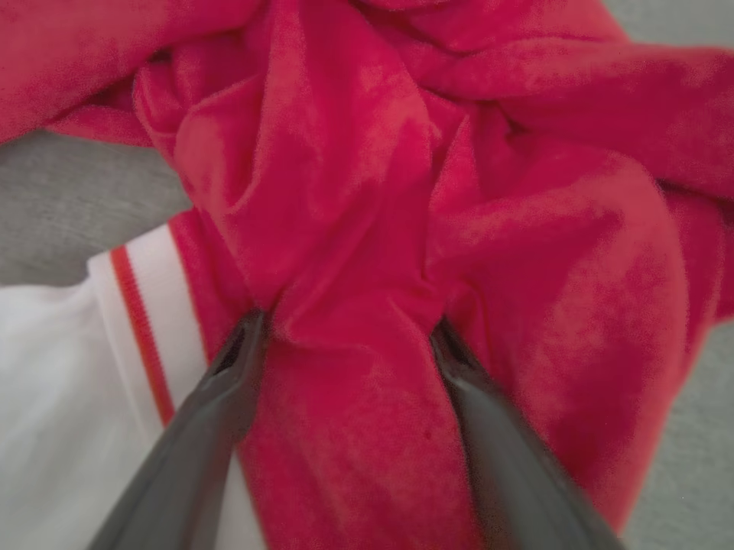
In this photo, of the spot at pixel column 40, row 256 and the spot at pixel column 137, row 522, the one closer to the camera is the spot at pixel column 137, row 522.
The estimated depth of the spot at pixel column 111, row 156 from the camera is 11.9 centimetres.
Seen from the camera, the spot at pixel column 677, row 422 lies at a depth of 12.0 centimetres.
